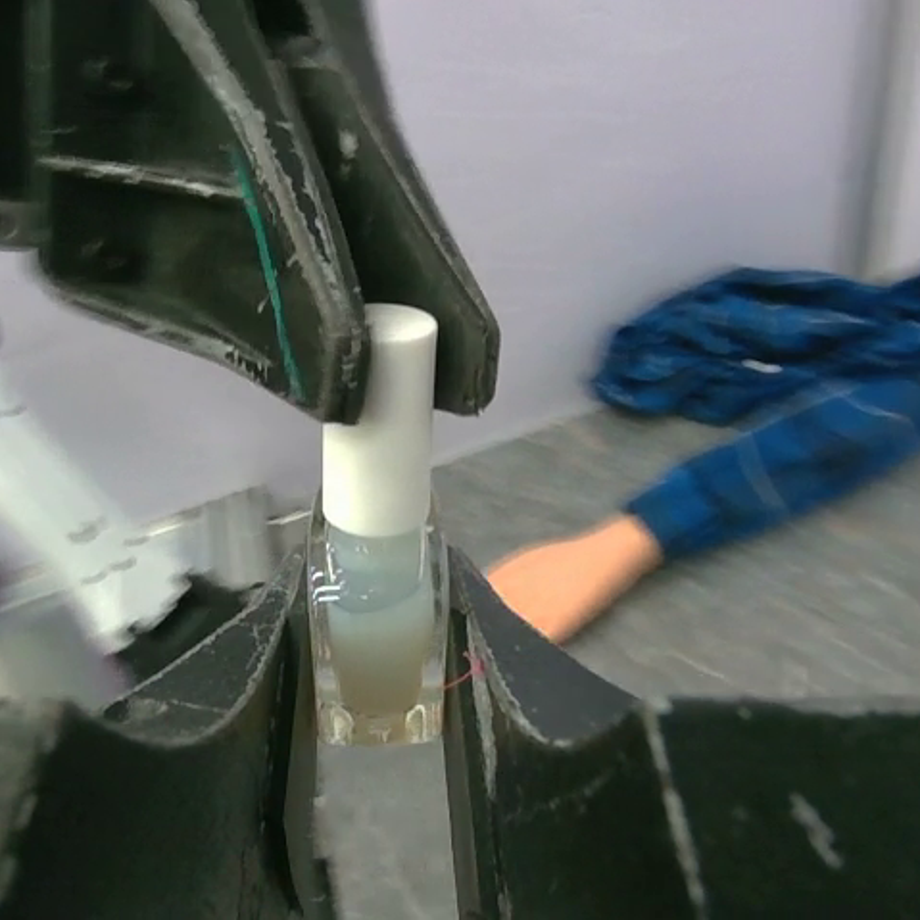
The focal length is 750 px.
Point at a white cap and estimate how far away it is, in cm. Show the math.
Location: (377, 460)
Endpoints: (373, 537), (383, 305)
Size in pixels = sqrt((383 - 373)**2 + (537 - 305)**2) = 232 px
Actual size ~ 3.4 cm
Distance = focal length * actual size / size in pixels = 750 * 3.4 / 232 = 11.0 cm
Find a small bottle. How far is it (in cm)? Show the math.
Location: (377, 550)
Endpoints: (309, 528), (434, 522)
Size in pixels = sqrt((434 - 309)**2 + (528 - 522)**2) = 125 px
Actual size ~ 2.0 cm
Distance = focal length * actual size / size in pixels = 750 * 2.0 / 125 = 12.0 cm
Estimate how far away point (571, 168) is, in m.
0.723
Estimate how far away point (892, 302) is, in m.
0.686
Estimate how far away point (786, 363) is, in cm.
68.2
